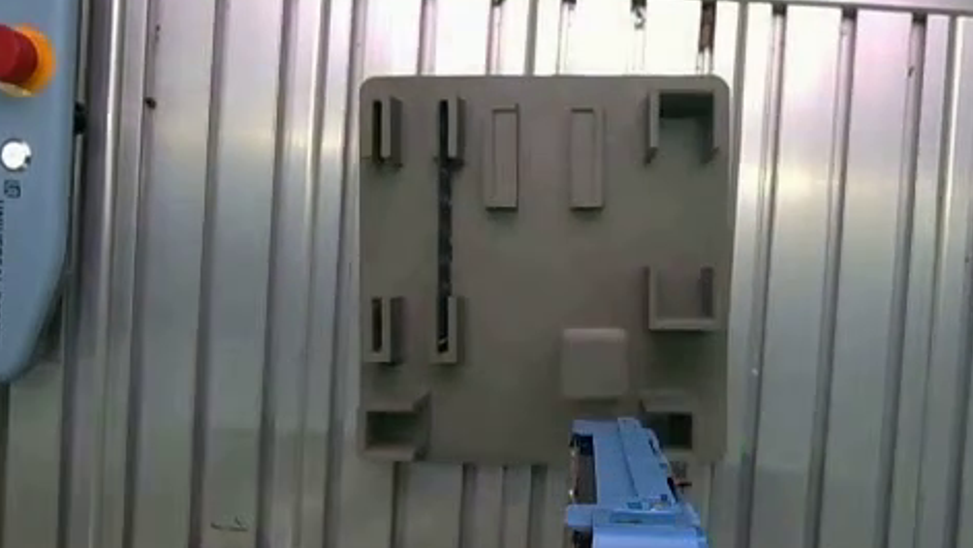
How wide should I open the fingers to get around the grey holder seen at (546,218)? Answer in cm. 20.6
